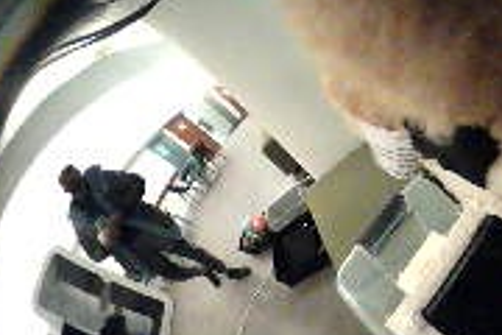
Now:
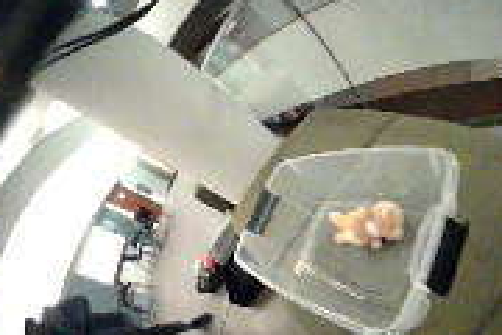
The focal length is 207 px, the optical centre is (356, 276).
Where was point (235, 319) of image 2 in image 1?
[275, 294]
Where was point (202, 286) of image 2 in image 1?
[245, 244]
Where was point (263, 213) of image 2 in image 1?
[389, 227]
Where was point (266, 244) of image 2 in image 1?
[378, 267]
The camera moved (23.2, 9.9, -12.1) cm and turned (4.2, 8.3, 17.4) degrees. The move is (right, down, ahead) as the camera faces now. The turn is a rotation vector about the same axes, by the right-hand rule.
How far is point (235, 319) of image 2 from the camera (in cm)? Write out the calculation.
Same point in image 1: (275, 294)
Lens distortion: too large to triangulate
Depth ≈ 151.6 cm
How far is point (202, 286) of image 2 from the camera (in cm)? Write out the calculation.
Same point in image 1: (245, 244)
Lens distortion: too large to triangulate
Depth ≈ 169.1 cm
